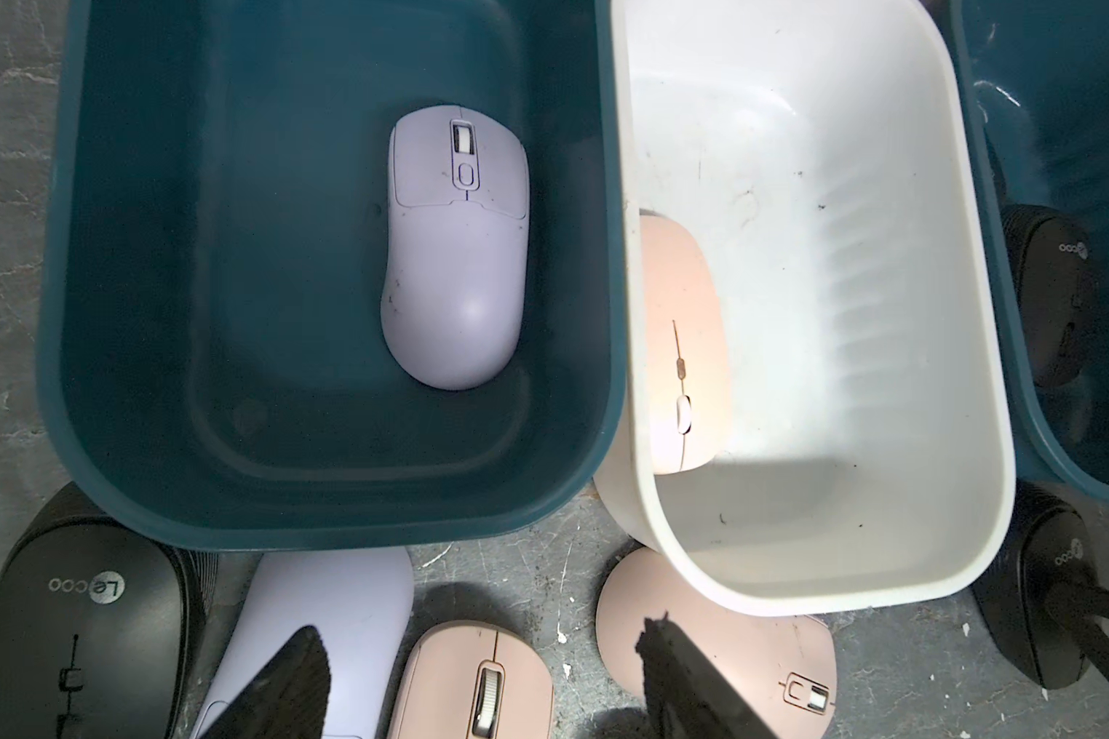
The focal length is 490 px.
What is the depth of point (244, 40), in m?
0.208
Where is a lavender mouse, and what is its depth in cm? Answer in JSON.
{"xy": [453, 246], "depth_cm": 18.1}
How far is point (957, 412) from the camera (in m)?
0.202
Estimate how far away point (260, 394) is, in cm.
19.2
